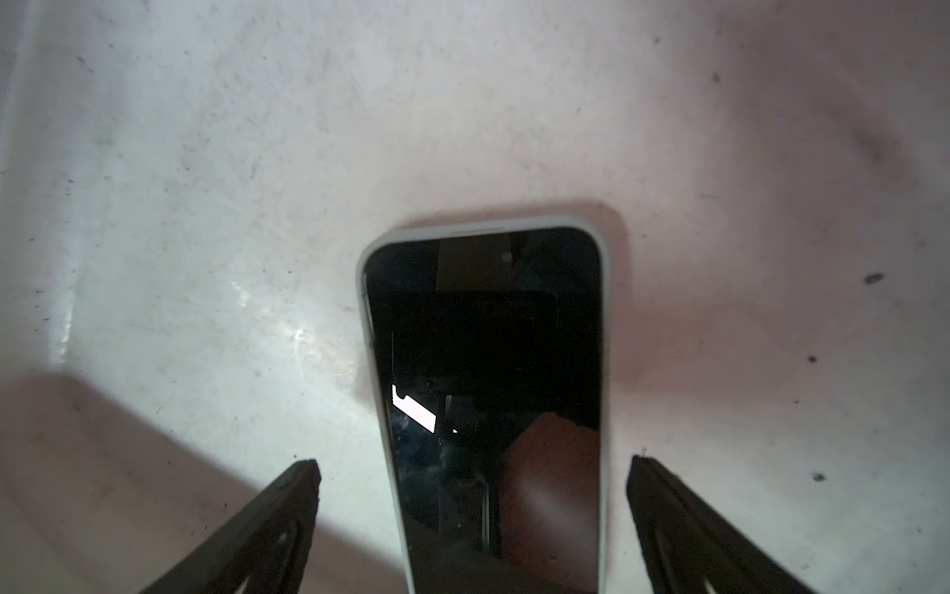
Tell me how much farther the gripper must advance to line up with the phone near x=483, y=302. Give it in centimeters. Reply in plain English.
2.9 centimetres or so.
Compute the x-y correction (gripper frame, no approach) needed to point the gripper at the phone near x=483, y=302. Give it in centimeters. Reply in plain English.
I'd say 0.3 centimetres to the right and 3.9 centimetres up.
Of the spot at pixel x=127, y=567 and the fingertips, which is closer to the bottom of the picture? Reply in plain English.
The spot at pixel x=127, y=567 is nearer the bottom of the picture than the fingertips.
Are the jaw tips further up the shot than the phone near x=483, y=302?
No.
